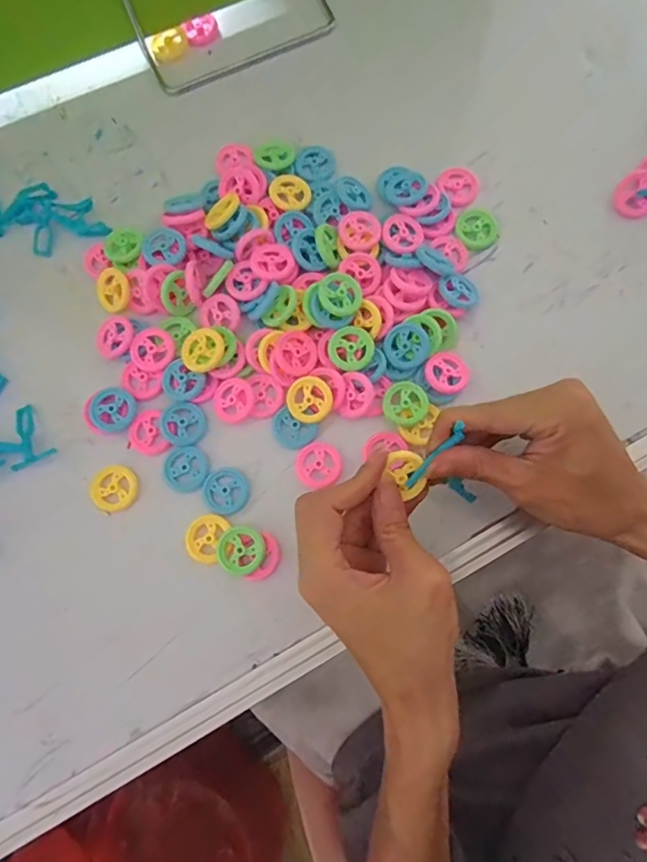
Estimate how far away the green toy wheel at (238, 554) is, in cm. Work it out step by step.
Edge pixels: (241, 526), (241, 577)
Physical size ≈ 3.2 cm
Apparent size = 577 − 526 = 51 px
Focal length ≈ 490 px
Distance = focal length × physical size / apparent size = 490 × 3.2 / 51 = 30.7 cm
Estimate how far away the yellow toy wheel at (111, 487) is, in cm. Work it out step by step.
Edge pixels: (89, 489), (140, 489)
Physical size ≈ 3.3 cm
Apparent size = 140 − 89 = 51 px
Distance = focal length × physical size / apparent size = 490 × 3.3 / 51 = 31.7 cm
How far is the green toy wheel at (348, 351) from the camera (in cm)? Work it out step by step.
Edge pixels: (327, 348), (375, 348)
Physical size ≈ 3.2 cm
Apparent size = 375 − 327 = 48 px
Distance = focal length × physical size / apparent size = 490 × 3.2 / 48 = 32.7 cm
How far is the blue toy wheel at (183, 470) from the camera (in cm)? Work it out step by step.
Edge pixels: (162, 469), (210, 469)
Physical size ≈ 3.1 cm
Apparent size = 210 − 162 = 48 px
Distance = focal length × physical size / apparent size = 490 × 3.1 / 48 = 31.6 cm
